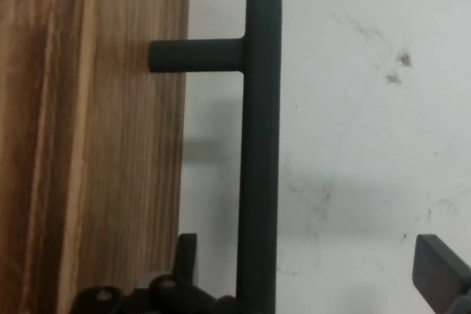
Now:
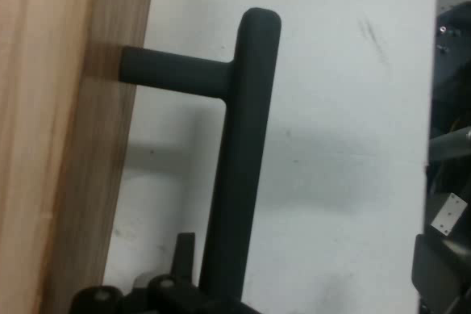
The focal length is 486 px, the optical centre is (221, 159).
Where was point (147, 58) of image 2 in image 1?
moved
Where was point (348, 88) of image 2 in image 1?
out of view
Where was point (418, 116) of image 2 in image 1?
out of view
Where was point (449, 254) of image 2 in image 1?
on the gripper
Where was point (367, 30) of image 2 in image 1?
out of view
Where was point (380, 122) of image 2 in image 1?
out of view
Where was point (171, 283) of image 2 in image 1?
on the gripper
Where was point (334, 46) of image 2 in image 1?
out of view
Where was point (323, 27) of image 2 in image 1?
out of view
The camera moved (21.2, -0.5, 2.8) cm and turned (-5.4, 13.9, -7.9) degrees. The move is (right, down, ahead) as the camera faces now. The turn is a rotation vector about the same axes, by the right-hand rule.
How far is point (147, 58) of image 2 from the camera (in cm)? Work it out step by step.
Same point in image 1: it moved, so can't triangulate
Depth ≈ 16.2 cm
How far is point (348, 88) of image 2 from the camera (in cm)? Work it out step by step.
Same point in image 1: out of view, so can't triangulate
Depth ≈ 26.0 cm
